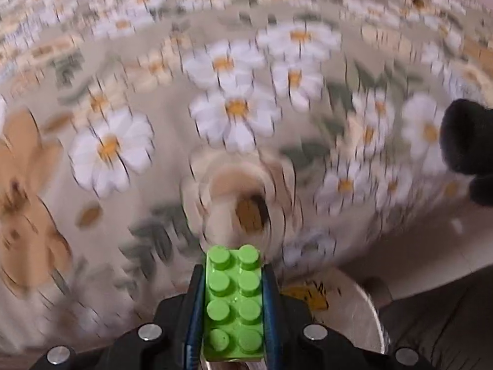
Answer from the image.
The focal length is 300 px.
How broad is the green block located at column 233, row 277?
19 mm
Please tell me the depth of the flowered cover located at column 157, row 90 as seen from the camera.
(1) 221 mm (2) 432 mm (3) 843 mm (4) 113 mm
1
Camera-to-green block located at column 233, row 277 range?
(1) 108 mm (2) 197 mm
1
